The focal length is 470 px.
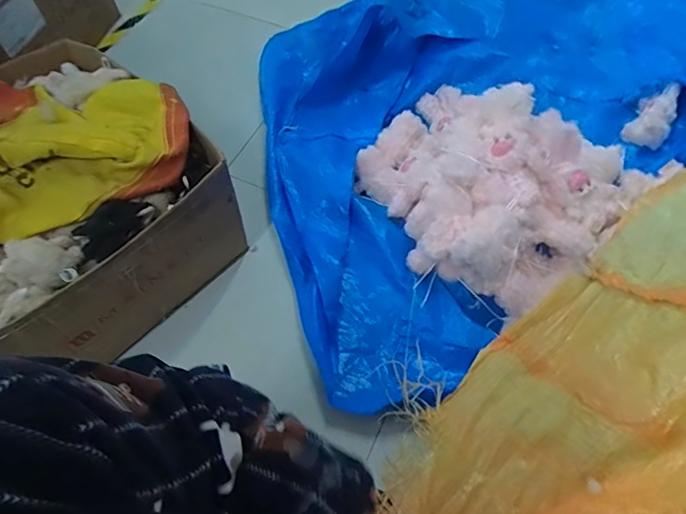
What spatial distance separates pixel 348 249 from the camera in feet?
3.40

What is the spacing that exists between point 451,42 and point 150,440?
1.26 m

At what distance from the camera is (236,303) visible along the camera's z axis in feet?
3.23

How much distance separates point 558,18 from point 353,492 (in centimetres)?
153.7

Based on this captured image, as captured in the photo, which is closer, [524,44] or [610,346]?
[610,346]

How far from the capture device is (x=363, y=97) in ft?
4.25

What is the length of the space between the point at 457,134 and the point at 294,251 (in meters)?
0.45

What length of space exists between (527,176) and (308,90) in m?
0.57

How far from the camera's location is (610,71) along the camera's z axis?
1.34 meters

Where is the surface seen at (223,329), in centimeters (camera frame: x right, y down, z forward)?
(-24.8, 14.9, 95.8)

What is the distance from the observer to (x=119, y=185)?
76.3 centimetres

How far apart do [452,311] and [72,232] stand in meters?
0.72

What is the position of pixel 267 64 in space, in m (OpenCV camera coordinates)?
(-0.218, -0.552, 1.347)

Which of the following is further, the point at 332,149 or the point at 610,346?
the point at 332,149

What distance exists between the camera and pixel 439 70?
125.4cm

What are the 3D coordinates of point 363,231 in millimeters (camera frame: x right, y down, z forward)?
(43, -55, 1028)

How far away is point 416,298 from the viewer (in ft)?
3.20

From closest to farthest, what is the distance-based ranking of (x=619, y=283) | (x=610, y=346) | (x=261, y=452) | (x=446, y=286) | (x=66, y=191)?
1. (x=261, y=452)
2. (x=610, y=346)
3. (x=619, y=283)
4. (x=66, y=191)
5. (x=446, y=286)

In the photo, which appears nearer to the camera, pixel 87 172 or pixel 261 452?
pixel 261 452

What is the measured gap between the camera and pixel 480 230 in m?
0.94

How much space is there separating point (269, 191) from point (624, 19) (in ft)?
3.69

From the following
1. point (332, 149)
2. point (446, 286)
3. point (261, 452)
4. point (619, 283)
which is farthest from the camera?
point (332, 149)

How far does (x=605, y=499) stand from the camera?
34.1 cm
